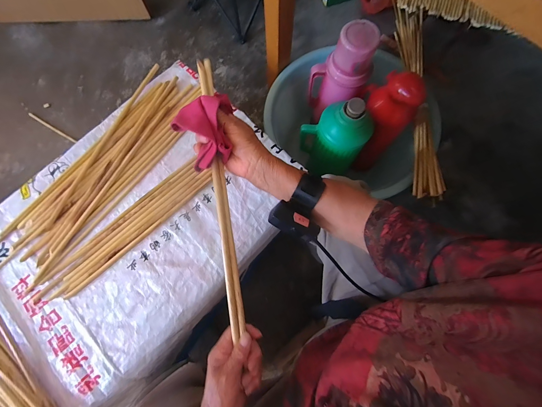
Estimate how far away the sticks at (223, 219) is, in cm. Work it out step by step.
Edge pixels: (204, 59), (239, 338)
True span ≈ 40.3 cm
Span in pixels = √((239 − 204)² + (338 − 59)²) = 281 px
Focal length ≈ 250 px
Distance = focal length × true span / span in pixels = 250 × 40.3 / 281 = 35.9 cm
